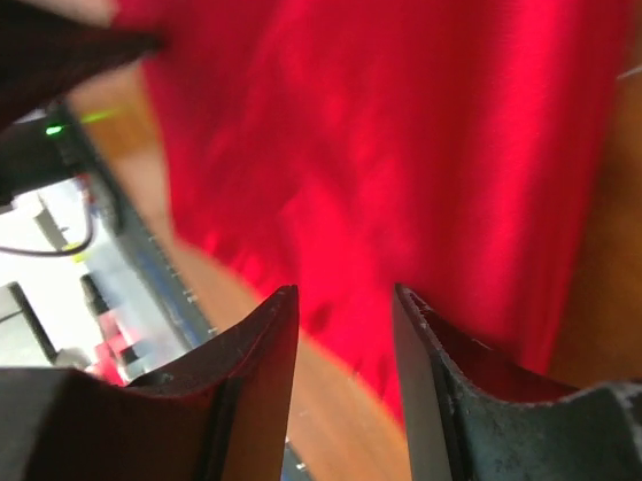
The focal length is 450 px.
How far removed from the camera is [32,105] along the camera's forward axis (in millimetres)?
185

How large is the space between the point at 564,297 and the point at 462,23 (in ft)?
0.217

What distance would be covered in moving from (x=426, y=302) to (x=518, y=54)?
0.245 feet

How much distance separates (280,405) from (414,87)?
3.35 inches

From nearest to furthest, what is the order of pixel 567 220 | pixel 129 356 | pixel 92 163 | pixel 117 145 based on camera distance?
1. pixel 567 220
2. pixel 117 145
3. pixel 92 163
4. pixel 129 356

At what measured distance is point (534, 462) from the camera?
44mm

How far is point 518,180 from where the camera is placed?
9.5 cm

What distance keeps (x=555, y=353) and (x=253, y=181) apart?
5.42 inches

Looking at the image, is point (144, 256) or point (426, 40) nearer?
point (426, 40)

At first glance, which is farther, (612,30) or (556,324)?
(556,324)

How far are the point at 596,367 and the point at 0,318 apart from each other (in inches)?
109.09

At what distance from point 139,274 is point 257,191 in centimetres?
32.6

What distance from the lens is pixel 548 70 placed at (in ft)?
0.270

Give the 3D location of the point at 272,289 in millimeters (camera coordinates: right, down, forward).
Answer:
(-24, 25, 228)

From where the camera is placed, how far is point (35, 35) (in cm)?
18.9

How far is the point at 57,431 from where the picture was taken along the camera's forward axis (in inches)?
1.34

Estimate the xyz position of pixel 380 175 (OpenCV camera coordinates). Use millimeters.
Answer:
(18, -19, 132)

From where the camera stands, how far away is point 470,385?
0.066 meters

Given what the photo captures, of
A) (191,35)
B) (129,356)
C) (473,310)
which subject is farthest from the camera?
(129,356)

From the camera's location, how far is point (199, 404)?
0.176 ft

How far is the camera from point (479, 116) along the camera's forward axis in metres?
0.098

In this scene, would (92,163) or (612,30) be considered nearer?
(612,30)

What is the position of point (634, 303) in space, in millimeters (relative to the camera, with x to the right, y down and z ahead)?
(67, 13, 91)
